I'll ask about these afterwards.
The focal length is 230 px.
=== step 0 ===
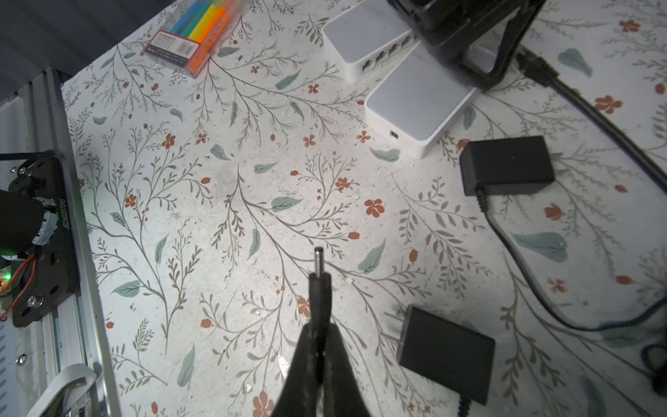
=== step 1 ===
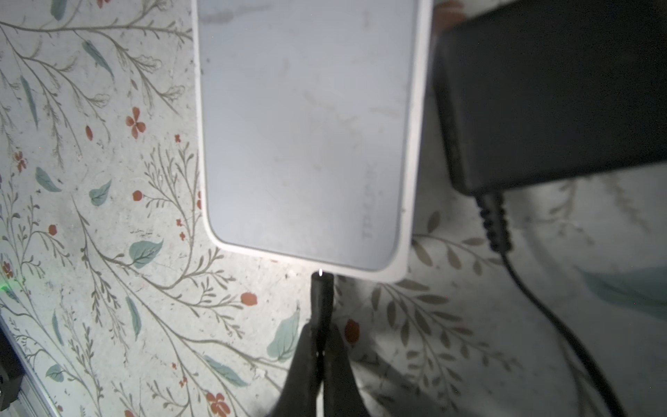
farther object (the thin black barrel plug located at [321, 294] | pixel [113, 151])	pixel [113, 151]
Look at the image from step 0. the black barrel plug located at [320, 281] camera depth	82 millimetres
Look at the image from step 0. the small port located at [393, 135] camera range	210 millimetres
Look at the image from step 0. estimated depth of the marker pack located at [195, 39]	310 millimetres
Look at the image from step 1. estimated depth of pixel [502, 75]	46 millimetres
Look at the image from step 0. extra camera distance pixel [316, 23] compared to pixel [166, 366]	91 millimetres
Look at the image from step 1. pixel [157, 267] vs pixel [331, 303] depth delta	46 millimetres
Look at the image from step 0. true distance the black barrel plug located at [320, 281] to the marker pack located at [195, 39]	364 millimetres
